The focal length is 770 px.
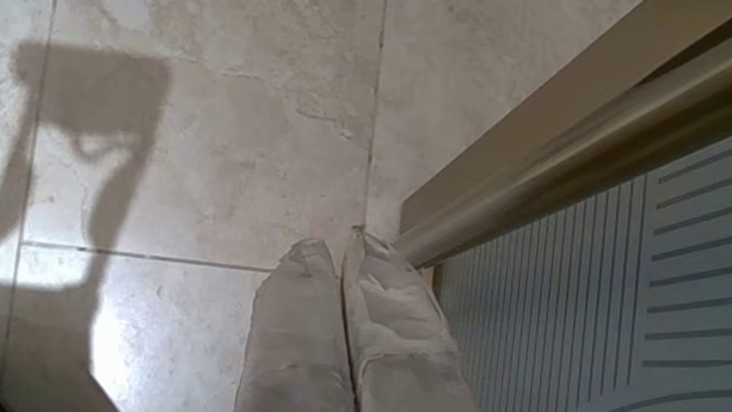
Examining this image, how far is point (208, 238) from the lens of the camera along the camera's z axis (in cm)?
76.3

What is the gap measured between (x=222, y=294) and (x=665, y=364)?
50.3 centimetres

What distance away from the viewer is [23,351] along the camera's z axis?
704 mm

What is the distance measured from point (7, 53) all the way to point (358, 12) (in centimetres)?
36.5

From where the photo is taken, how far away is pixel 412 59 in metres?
0.842

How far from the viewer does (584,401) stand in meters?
0.391

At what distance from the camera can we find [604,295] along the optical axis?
0.396 m

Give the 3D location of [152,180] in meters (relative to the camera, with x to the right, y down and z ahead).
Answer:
(-0.218, -0.026, 0.762)

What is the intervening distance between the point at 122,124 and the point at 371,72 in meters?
0.265

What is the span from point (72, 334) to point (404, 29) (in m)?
0.468

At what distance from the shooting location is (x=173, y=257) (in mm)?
752

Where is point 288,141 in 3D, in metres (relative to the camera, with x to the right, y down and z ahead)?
(-0.083, -0.066, 0.798)

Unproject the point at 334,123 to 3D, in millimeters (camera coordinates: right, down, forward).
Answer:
(-36, -85, 811)

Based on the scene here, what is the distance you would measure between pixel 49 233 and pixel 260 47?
0.949 ft

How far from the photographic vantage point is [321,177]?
79.8 centimetres

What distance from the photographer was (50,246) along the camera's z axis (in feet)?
2.392

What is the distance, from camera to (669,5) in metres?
0.348

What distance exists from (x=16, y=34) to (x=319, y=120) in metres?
0.321
